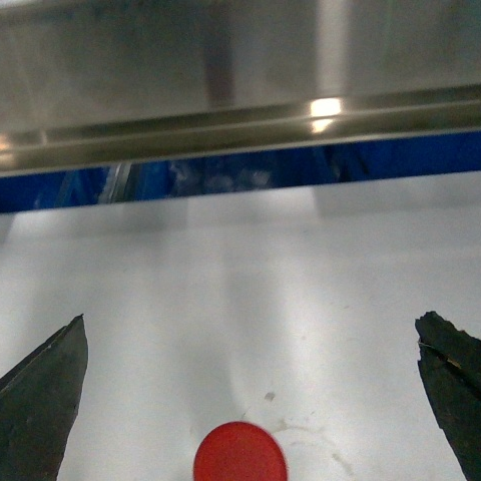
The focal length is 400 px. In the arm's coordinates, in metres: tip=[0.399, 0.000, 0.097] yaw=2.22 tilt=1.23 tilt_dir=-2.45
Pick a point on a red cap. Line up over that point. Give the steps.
Red cap: pixel (241, 454)
Where the gripper would land: (261, 436)
Offset right in the image ≈ -0.009 m
Offset up in the image ≈ -0.007 m
Image right, in the arm's axes = (cos(yaw), sin(yaw)) = (cos(2.22), sin(2.22)) = (-0.605, 0.797)
Image up, in the arm's axes = (-sin(yaw), cos(yaw)) = (-0.797, -0.605)
Move = offset right × image right + offset up × image up = -0.009 × (-0.605, 0.797) + (-0.007) × (-0.797, -0.605) = (0.011, -0.003) m
Target = tip + move = (0.399, 0.000) + (0.011, -0.003) = (0.410, -0.003) m
Length of the move = √(0.011² + (-0.003)²) = 0.011 m
Already lined up (within 0.02 m)? 0.011 < 0.02, so yes
